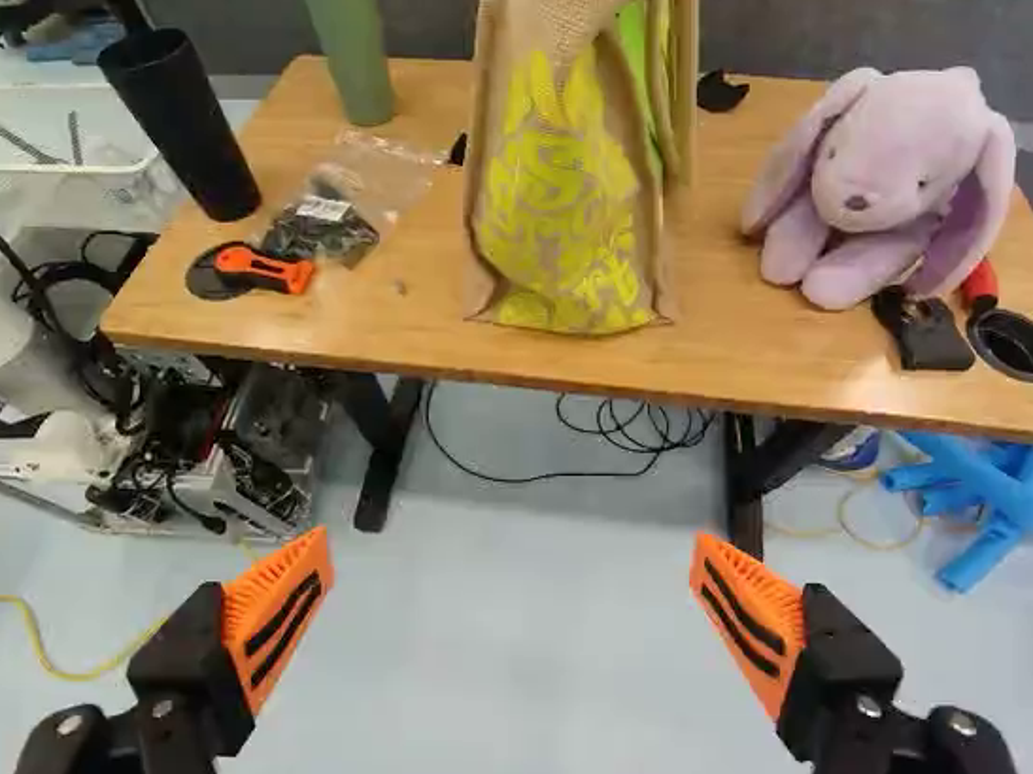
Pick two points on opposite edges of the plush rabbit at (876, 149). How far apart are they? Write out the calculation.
True size ≈ 18.8 cm
Edges: (875, 68), (880, 289)
Apparent size = √((880 - 875)² + (289 - 68)²) = 221 px
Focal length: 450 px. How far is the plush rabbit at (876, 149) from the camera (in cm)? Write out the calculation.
Depth = focal length · true size / apparent size = 450 · 18.8 / 221 = 38.3 cm
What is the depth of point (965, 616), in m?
0.991
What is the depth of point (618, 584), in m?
1.041
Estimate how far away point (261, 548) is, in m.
1.080
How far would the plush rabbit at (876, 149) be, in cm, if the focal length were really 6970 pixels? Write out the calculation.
Depth = focal length · true size / apparent size = 6970 · 18.8 / 221 = 592.9 cm
